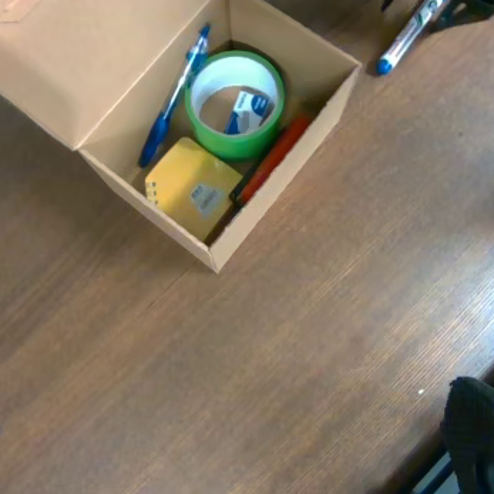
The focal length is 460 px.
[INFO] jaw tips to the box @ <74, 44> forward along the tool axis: 13 inches
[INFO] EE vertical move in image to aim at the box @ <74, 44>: up
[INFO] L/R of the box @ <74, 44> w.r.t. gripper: left
